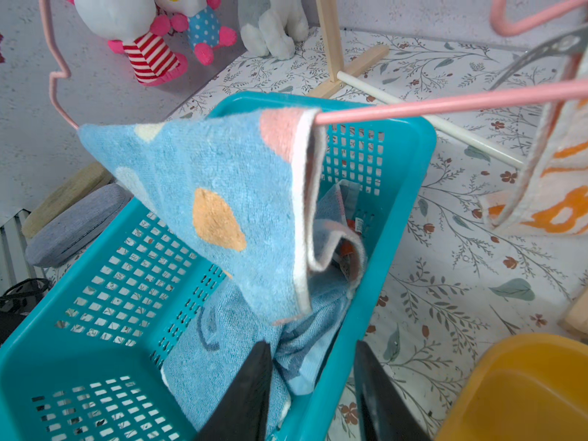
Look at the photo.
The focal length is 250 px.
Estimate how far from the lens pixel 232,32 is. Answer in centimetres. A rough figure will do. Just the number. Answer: 59
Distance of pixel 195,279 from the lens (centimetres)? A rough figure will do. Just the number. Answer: 33
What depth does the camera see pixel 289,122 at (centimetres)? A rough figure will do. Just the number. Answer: 11
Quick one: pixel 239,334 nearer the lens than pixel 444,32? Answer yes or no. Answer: yes
